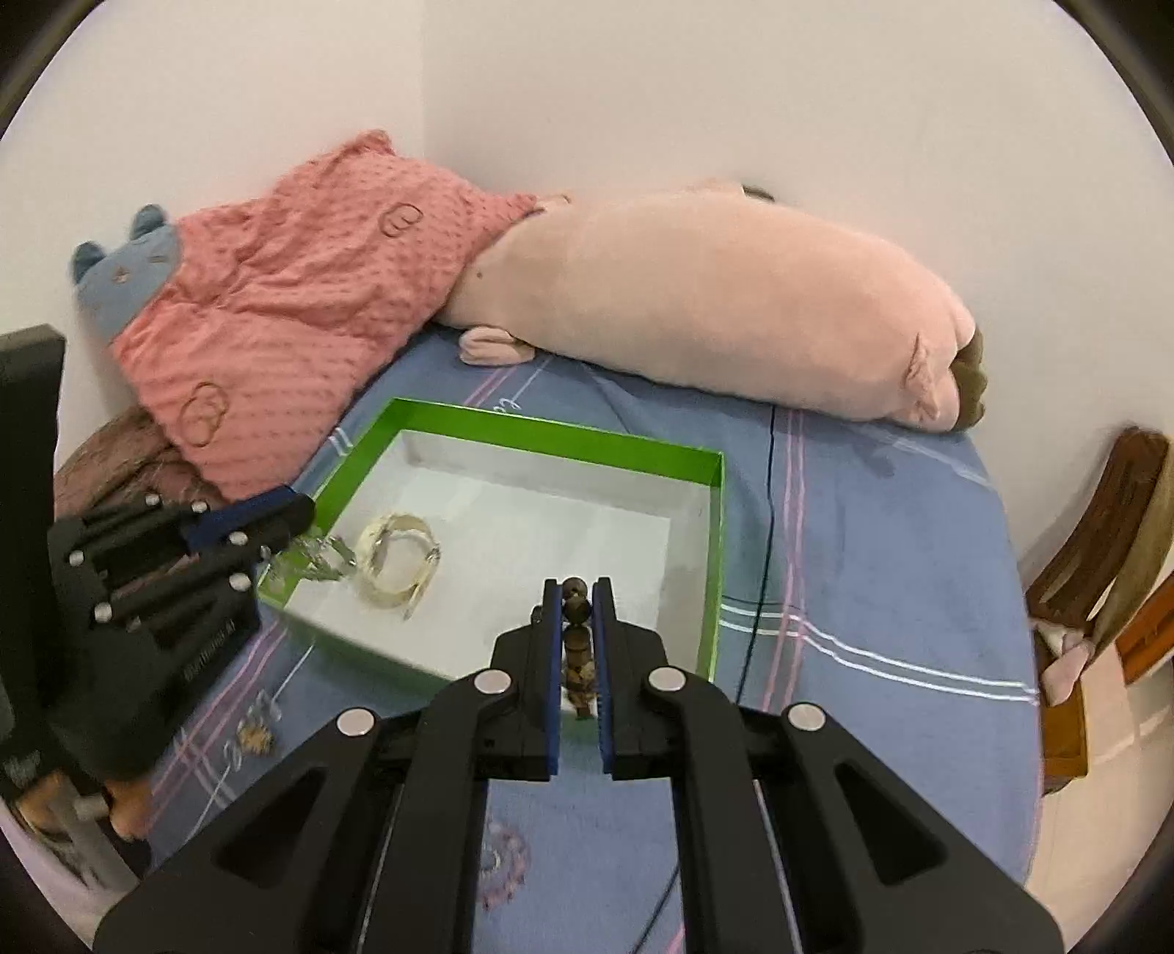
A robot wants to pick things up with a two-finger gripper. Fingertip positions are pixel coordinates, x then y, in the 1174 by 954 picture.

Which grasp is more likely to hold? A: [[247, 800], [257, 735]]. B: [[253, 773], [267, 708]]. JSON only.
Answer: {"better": "B", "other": "finger_hits_object"}

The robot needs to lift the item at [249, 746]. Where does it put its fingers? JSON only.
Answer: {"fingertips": [[250, 764], [260, 713]]}

